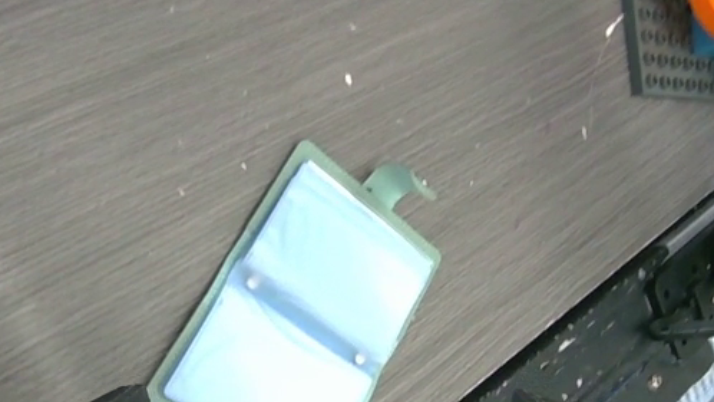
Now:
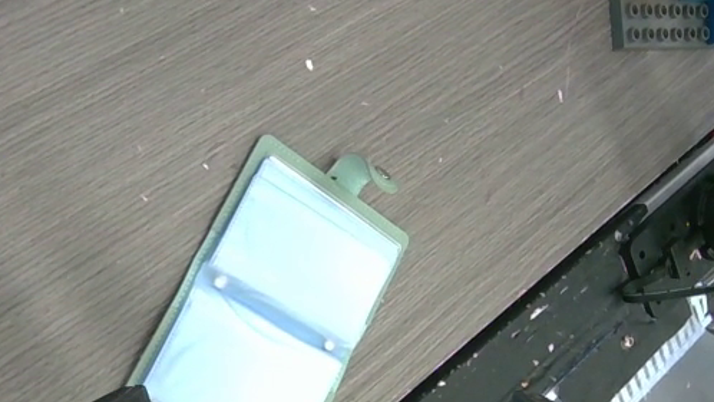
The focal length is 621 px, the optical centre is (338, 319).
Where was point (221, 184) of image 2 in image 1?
[258, 185]
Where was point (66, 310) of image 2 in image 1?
[93, 299]
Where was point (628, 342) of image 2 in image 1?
[655, 382]
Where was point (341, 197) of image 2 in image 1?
[377, 209]
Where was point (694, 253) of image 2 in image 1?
out of view
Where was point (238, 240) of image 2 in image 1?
[274, 241]
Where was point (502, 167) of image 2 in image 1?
[530, 195]
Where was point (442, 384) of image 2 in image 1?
out of view
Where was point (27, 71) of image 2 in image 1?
[76, 56]
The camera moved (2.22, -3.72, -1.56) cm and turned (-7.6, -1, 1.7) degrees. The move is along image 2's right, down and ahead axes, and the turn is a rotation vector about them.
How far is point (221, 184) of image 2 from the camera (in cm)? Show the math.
In image 1: (258, 185)
Lens distortion: small
With the camera's turn undone = (258, 185) rotated by (7.6, 1, -1.7) degrees = (261, 99)
Shift in y = 99 - 184 = -85 px
Pixels from centre = 99 - 319 = -220 px
Depth = (focal length · move down - pixels from centre · move ahead) / shift = (621 · (-3.72) - (-220) · (-1.56)) / (-85) = (-2310.12 - 343.2) / (-85) = -2653.32 / (-85) = 31.2 cm
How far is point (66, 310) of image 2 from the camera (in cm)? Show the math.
In image 1: (93, 299)
Lens distortion: small
With the camera's turn undone = (93, 299) rotated by (7.6, 1, -1.7) degrees = (101, 223)
Shift in y = 223 - 310 = -87 px
Pixels from centre = 223 - 319 = -96 px
Depth = (focal length · move down - pixels from centre · move ahead) / shift = (621 · (-3.72) - (-96) · (-1.56)) / (-87) = (-2310.12 - 149.76) / (-87) = -2459.88 / (-87) = 28.3 cm
